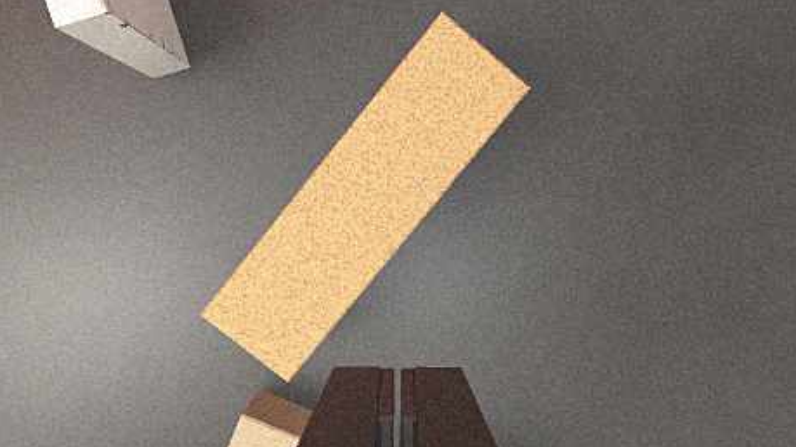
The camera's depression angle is 87°.
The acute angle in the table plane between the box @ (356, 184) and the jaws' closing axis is 51°.
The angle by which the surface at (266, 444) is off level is 0°.
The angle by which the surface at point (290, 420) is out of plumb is 0°.
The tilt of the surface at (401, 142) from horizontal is 0°.
